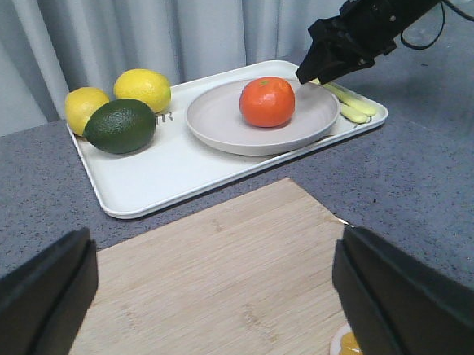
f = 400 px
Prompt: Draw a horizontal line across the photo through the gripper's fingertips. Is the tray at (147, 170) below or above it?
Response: Above.

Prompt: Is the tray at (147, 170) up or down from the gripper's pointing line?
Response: Down.

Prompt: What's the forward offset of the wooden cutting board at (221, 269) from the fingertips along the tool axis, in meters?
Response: 0.176 meters.

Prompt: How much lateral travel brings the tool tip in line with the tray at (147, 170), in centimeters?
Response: Left: 7.3 centimeters.

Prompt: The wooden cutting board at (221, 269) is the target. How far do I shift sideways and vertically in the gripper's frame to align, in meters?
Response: Right: 0.009 meters / down: 0.123 meters.

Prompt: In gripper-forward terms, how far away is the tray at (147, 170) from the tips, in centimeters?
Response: 34.5 centimeters.

